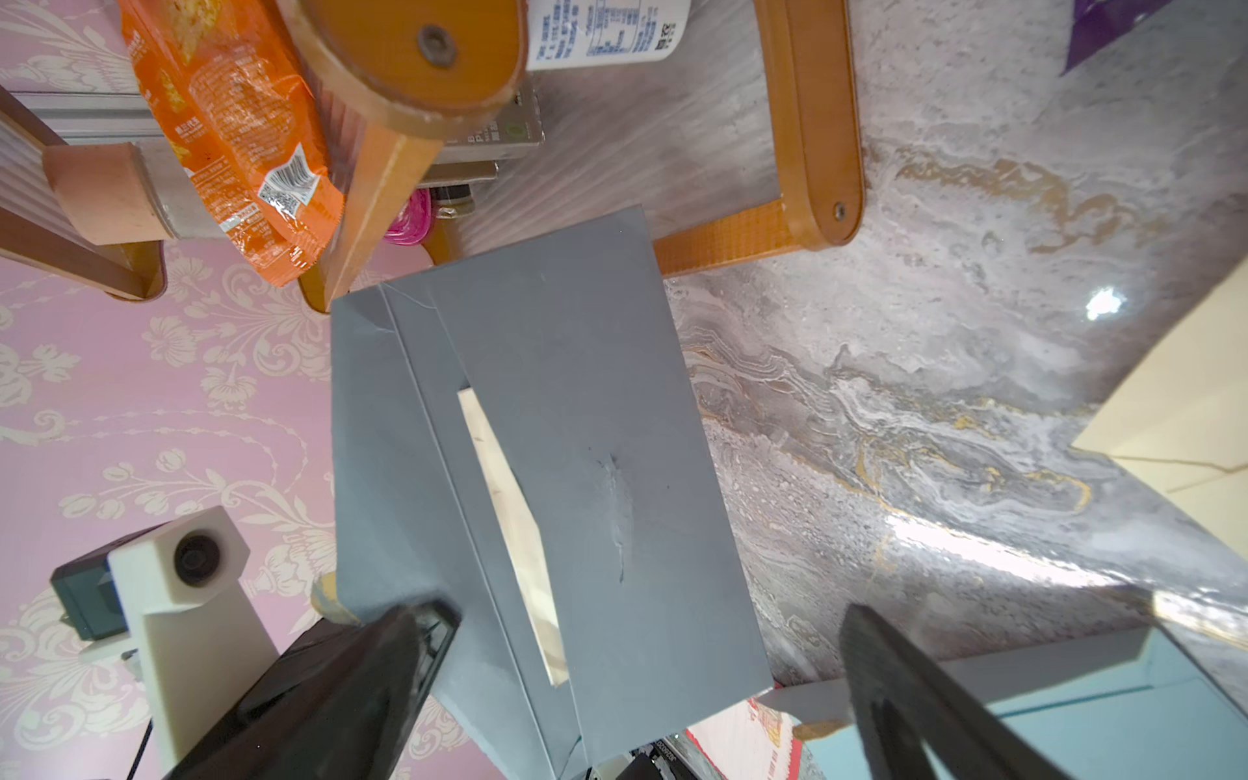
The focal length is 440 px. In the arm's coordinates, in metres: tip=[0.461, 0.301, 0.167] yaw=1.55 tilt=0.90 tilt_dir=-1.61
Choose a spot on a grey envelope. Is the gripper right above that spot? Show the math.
Grey envelope: at (609, 404)
Spot straight below the gripper: (920, 409)
Error right in the picture ~ -0.073 m
Error up in the picture ~ 0.005 m
Picture right, in the arm's axes = (cos(yaw), sin(yaw)) = (cos(1.55), sin(1.55)) = (0.021, 1.000)
Picture up, in the arm's axes = (-sin(yaw), cos(yaw)) = (-1.000, 0.021)
Move = error right * picture right + error up * picture up = -0.073 * (0.021, 1.000) + 0.005 * (-1.000, 0.021) = (-0.007, -0.073) m
Target = tip + move = (0.461, 0.301) + (-0.007, -0.073) = (0.454, 0.228) m
Length of the move = sqrt((-0.007)**2 + (-0.073)**2) = 0.073 m
Lined up (within 0.02 m)? 0.073 >= 0.02, so no
